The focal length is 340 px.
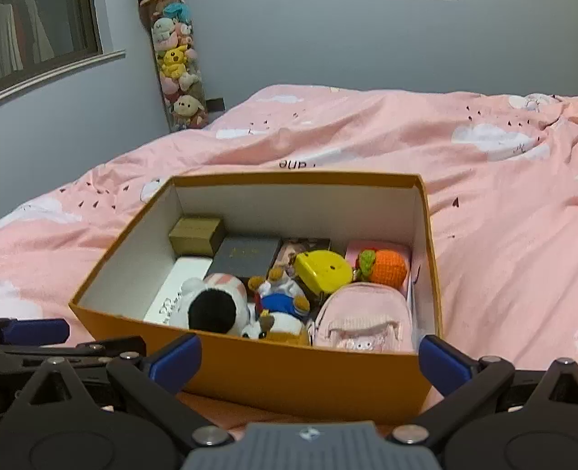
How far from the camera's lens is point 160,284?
0.362 m

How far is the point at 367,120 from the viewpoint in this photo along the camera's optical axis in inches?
24.02

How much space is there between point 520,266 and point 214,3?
2.079 meters

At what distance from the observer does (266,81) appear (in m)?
1.847

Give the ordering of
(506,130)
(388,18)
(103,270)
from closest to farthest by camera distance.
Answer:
(103,270) → (506,130) → (388,18)

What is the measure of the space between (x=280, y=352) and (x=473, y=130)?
596 mm

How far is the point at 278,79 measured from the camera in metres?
1.825

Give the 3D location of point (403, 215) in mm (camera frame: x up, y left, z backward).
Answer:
(21, -119, -341)

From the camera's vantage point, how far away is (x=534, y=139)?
563mm

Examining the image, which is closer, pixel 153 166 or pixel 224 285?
pixel 224 285

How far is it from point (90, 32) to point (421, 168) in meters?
1.924

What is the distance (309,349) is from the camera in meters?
0.190

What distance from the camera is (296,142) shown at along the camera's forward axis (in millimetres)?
603

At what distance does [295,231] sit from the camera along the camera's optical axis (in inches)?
15.60

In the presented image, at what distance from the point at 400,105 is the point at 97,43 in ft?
5.769

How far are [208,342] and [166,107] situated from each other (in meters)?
2.088

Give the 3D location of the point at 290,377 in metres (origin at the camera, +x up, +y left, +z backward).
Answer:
(-0.095, 0.000, -0.212)

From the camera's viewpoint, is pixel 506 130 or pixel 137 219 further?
pixel 506 130

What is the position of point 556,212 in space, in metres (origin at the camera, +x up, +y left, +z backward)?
(0.029, -0.273, -0.269)

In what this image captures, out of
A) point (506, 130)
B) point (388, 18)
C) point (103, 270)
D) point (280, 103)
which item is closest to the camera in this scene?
point (103, 270)

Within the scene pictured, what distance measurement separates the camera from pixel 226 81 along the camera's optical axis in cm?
191.5

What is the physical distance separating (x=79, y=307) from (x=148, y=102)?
1.902 metres
